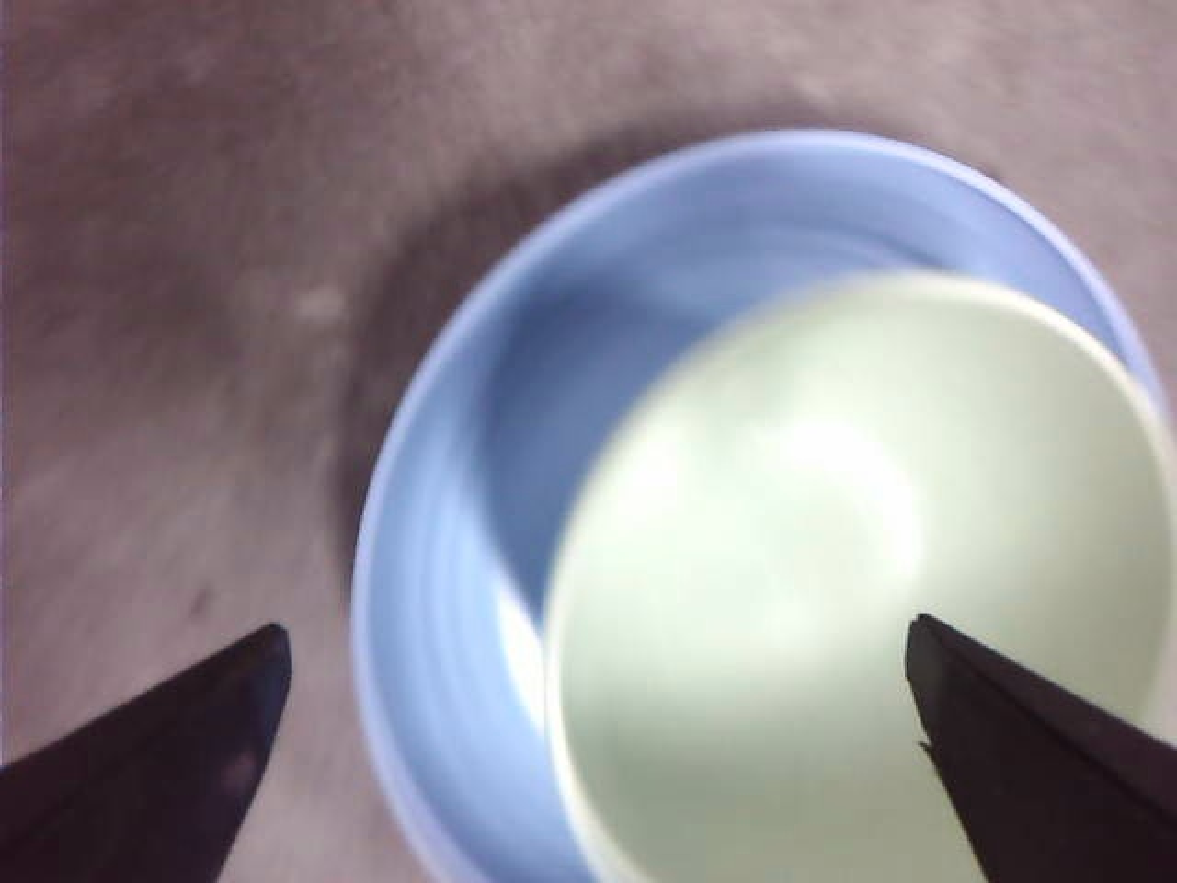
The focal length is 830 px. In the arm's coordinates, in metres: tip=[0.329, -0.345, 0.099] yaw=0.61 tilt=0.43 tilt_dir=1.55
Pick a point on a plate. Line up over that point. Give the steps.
Plate: at (460, 550)
Going straight down, the gripper lands at: (568, 605)
Gap right in the image ≈ -0.016 m
Gap up in the image ≈ 0.005 m
Image right, in the arm's axes = (cos(yaw), sin(yaw)) = (cos(0.61), sin(0.61)) = (0.820, 0.573)
Image up, in the arm's axes = (-sin(yaw), cos(yaw)) = (-0.573, 0.820)
Move = gap right × image right + gap up × image up = -0.016 × (0.820, 0.573) + 0.005 × (-0.573, 0.820) = (-0.016, -0.005) m
Goal = tip + move = (0.329, -0.345) + (-0.016, -0.005) = (0.313, -0.350) m
Length of the move = √((-0.016)² + (-0.005)²) = 0.017 m
Lined up before moving (within 0.02 m)? 0.017 < 0.02, so yes
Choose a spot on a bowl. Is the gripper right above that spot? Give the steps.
Bowl: at (845, 589)
Going straight down, the gripper lands at: (568, 605)
Gap right in the image ≈ 0.080 m
Gap up in the image ≈ -0.010 m
Image right, in the arm's axes = (cos(yaw), sin(yaw)) = (cos(0.61), sin(0.61)) = (0.820, 0.573)
Image up, in the arm's axes = (-sin(yaw), cos(yaw)) = (-0.573, 0.820)
Move = gap right × image right + gap up × image up = 0.080 × (0.820, 0.573) + (-0.010) × (-0.573, 0.820) = (0.071, 0.038) m
Goal = tip + move = (0.329, -0.345) + (0.071, 0.038) = (0.400, -0.307) m
Length of the move = √(0.071² + 0.038²) = 0.081 m
Lined up (within 0.02 m)? 0.081 ≥ 0.02, so no
